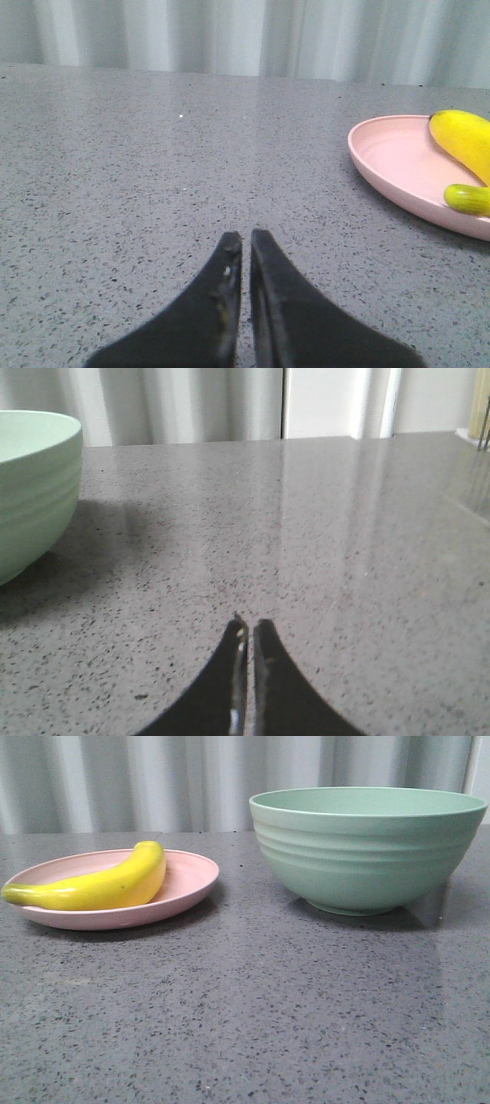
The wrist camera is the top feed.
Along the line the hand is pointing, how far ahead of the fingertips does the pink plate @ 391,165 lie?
About 21.8 cm
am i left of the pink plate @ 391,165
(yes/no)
Yes
